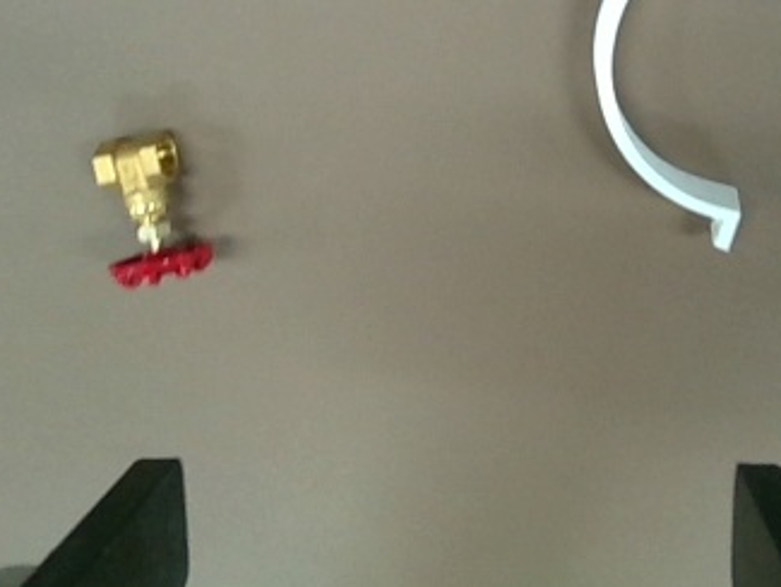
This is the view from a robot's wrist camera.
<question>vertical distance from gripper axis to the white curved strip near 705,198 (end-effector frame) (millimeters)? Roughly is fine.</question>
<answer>17 mm up</answer>
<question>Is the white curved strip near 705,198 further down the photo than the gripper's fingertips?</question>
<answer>no</answer>
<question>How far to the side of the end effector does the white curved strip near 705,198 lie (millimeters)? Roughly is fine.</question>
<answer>104 mm right</answer>
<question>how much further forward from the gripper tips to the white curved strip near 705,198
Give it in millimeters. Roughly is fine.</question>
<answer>roughly 306 mm</answer>
